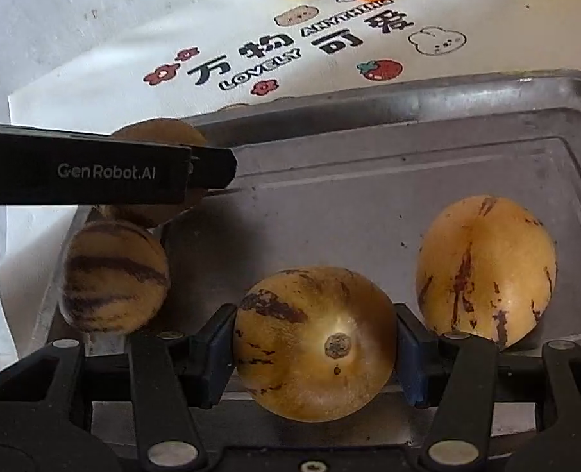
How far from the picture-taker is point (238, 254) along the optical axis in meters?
0.224

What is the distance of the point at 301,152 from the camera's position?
0.844 feet

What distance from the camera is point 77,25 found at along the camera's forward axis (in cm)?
43.2

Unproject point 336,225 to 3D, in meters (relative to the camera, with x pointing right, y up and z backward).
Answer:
(0.021, 0.005, -0.221)

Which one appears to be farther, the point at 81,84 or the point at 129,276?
the point at 81,84

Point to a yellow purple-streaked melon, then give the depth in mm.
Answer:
[317,345], 115 mm

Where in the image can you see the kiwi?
(155, 137)

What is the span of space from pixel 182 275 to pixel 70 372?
0.476 feet

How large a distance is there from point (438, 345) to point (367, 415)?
0.221 ft

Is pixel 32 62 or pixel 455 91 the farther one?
pixel 32 62

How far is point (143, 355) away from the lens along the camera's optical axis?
0.088 metres

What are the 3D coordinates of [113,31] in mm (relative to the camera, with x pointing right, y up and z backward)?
(-190, 213, -452)

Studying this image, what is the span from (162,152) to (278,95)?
179 mm

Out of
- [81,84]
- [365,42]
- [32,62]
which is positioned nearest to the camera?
[365,42]

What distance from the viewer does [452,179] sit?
220 millimetres

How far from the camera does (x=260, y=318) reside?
0.120 m

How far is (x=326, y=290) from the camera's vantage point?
120 millimetres

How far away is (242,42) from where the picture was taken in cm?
37.3

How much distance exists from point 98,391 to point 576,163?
8.83 inches
